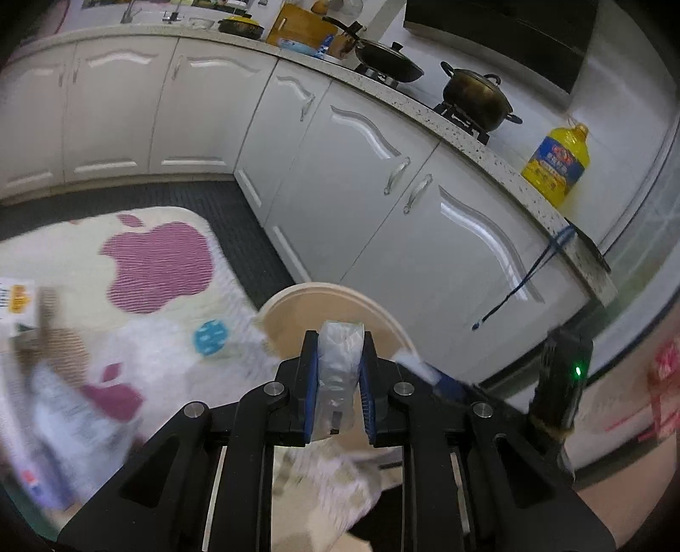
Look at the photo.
depth reading for the spot at pixel [511, 365]	43.9 centimetres
the spot at pixel [488, 251] depth (from camera)	45.2 centimetres
the spot at pixel [252, 69] z distance from camera	82.4 centimetres
